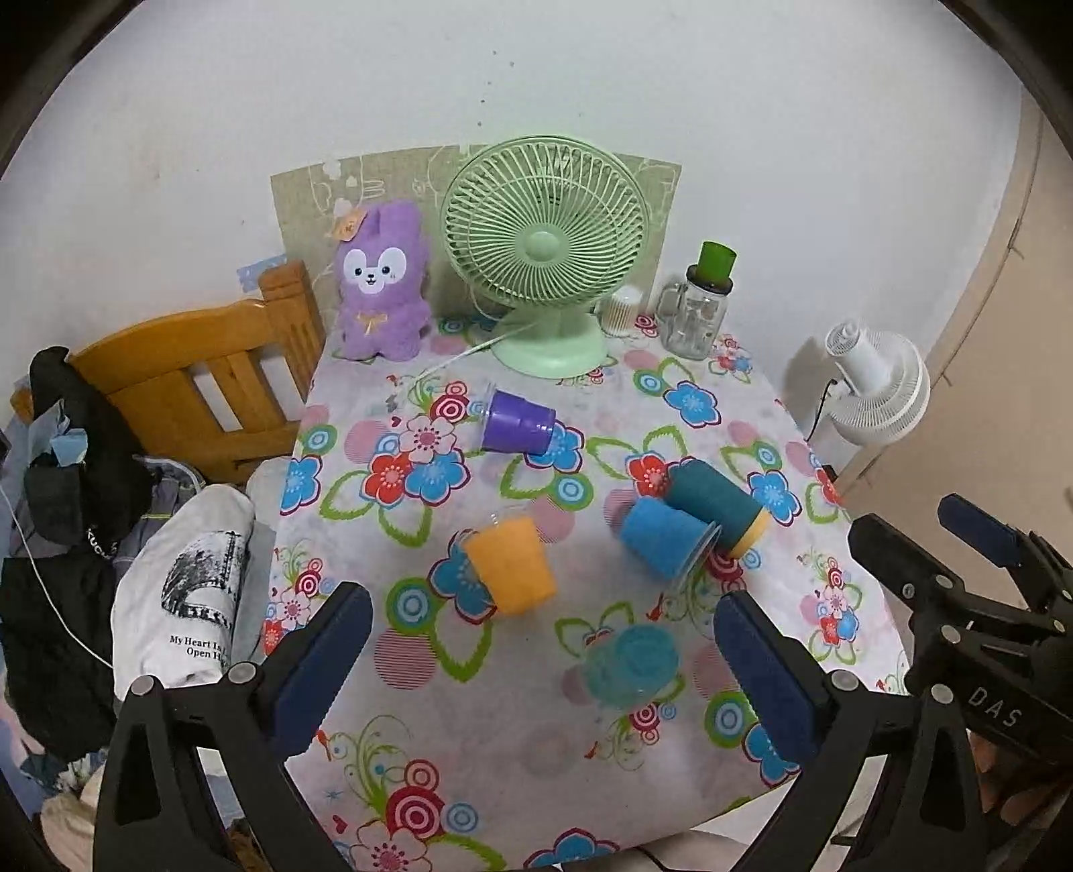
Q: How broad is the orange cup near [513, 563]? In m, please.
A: 0.060
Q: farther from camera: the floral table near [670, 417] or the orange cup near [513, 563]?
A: floral table
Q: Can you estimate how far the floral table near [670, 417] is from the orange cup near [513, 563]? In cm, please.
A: 31.4
